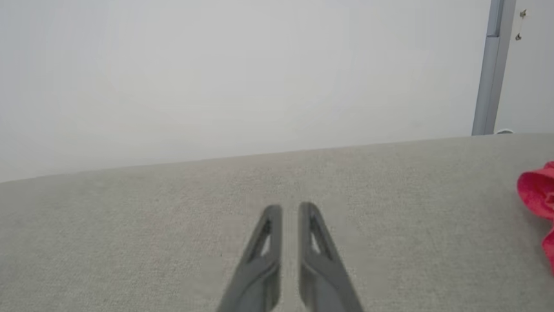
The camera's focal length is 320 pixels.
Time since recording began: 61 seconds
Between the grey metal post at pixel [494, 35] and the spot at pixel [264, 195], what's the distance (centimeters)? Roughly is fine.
~48 cm
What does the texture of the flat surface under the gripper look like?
It looks finely speckled.
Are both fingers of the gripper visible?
Yes, both fingers are visible.
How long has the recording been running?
It has been running for 61 seconds.
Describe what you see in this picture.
Two gripper fingers point over a plain grey surface in front of a pale wall, with something red partly in view at the right edge.
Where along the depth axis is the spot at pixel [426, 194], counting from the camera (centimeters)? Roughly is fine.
~31 cm
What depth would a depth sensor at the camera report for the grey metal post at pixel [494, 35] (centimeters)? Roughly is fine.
~52 cm
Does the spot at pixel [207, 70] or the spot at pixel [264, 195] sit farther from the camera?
the spot at pixel [207, 70]
